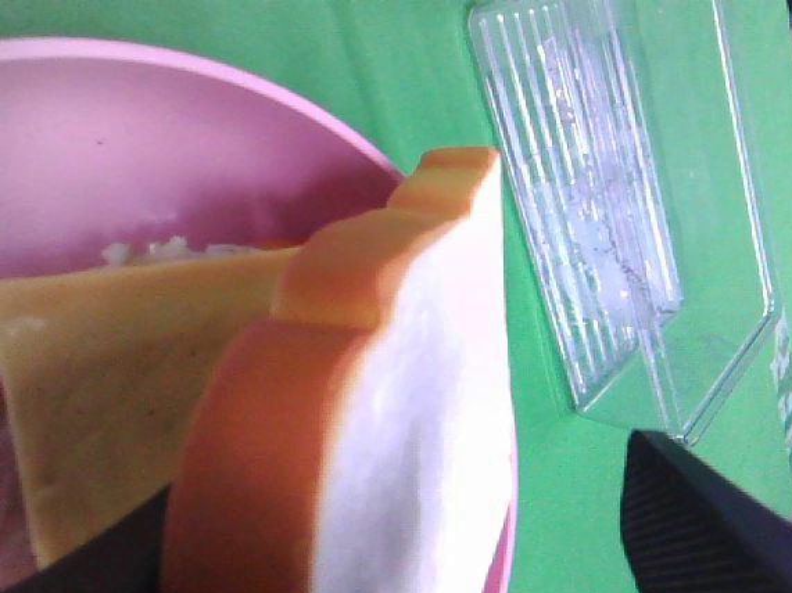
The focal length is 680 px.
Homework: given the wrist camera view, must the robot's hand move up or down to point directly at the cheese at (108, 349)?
up
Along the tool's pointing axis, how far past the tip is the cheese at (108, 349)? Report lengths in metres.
0.014 m
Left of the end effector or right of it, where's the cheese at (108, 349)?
left
